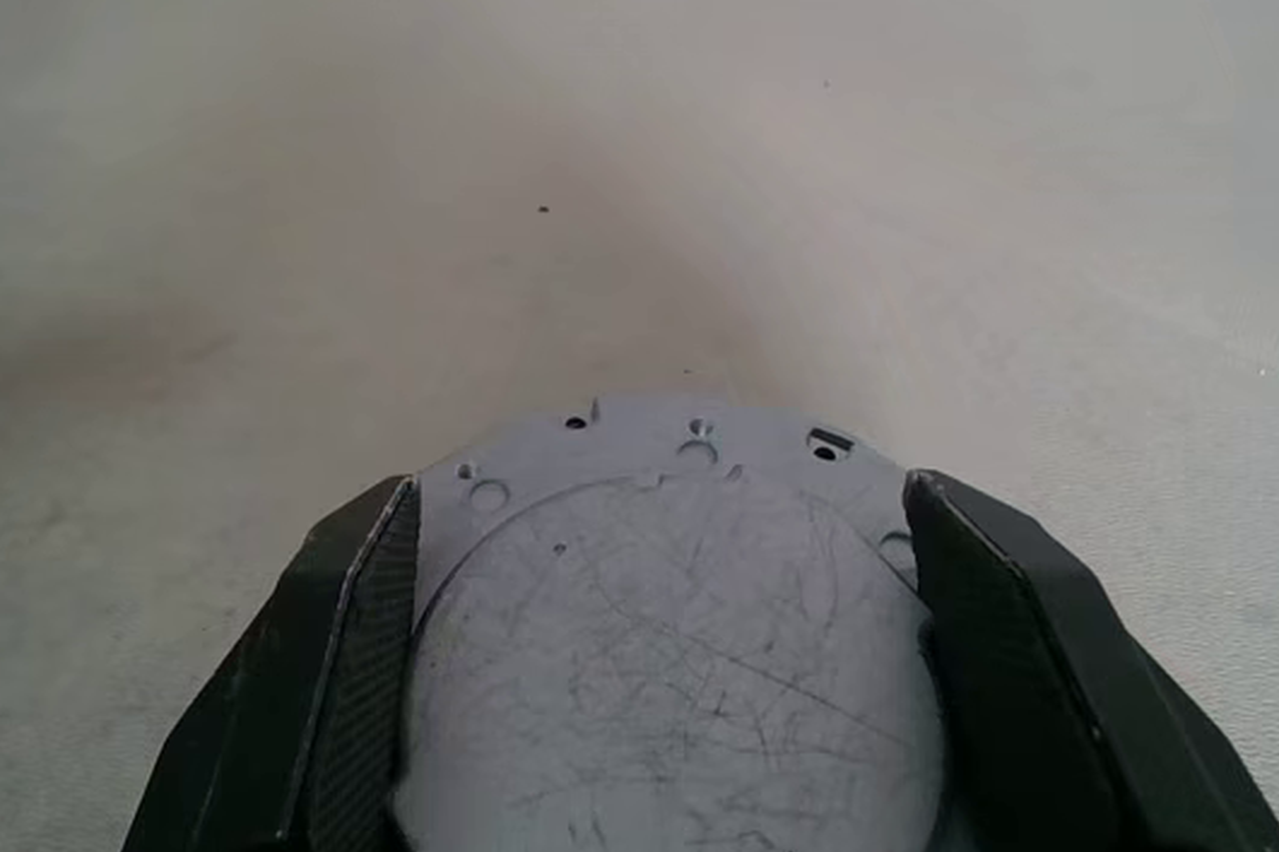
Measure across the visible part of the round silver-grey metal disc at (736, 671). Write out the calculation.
Real size ≈ 4.8 cm
Endpoints: (413, 671), (926, 671)
Size in the image = 926 - 413 = 513 px
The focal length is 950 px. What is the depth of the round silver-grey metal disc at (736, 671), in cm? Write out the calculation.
Depth = focal length × real size / size in the image = 950 × 4.8 / 513 = 8.9 cm
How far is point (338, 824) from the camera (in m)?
0.068
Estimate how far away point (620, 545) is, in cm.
9.8
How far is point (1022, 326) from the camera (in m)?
0.144
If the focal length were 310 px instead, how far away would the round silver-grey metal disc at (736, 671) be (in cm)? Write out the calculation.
Depth = focal length × real size / size in the image = 310 × 4.8 / 513 = 2.9 cm
